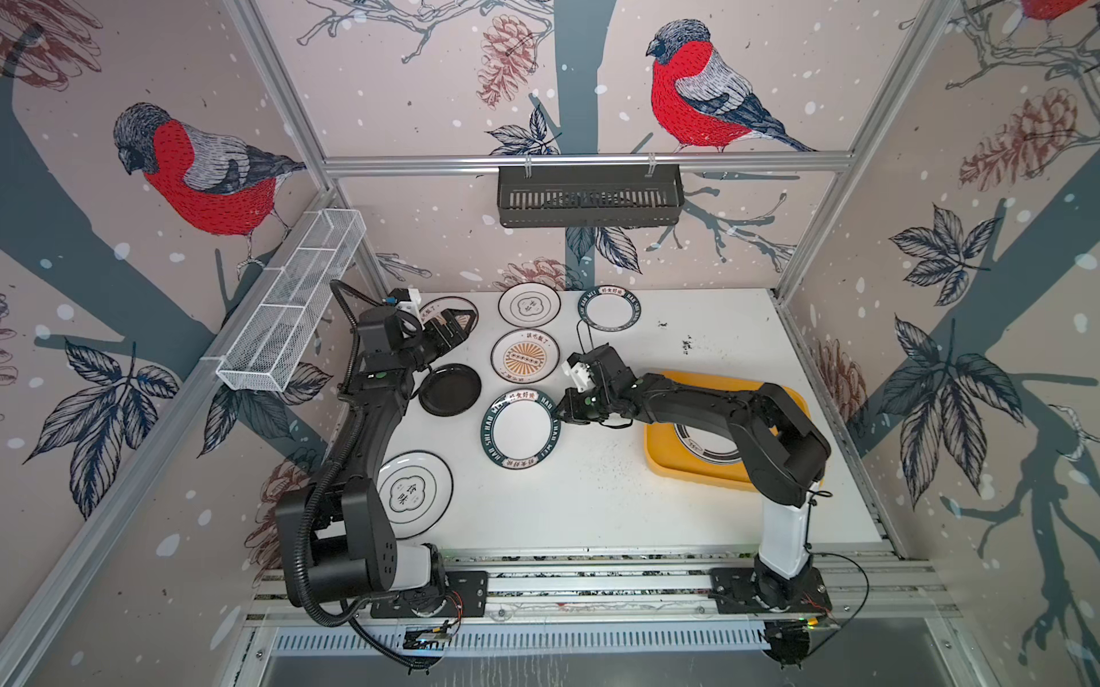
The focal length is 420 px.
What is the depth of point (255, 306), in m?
0.72
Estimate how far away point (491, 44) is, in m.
0.80
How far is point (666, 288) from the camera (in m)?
1.24
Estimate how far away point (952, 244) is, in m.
0.70
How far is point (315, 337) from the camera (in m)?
0.95
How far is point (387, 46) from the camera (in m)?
0.79
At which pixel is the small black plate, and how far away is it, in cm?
(448, 391), 100.3 cm
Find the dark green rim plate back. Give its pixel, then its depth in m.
(608, 308), 1.189 m
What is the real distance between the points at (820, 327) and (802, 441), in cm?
70.7
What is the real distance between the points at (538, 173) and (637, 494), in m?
0.73
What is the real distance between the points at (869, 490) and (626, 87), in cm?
101.3
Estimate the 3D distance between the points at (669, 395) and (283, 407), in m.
0.76
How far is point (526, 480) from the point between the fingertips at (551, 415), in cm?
14.2
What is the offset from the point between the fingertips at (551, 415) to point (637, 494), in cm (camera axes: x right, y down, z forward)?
17.9, 15.4, -4.2
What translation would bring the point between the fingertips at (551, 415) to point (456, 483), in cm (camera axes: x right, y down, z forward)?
-19.8, 13.7, -2.5
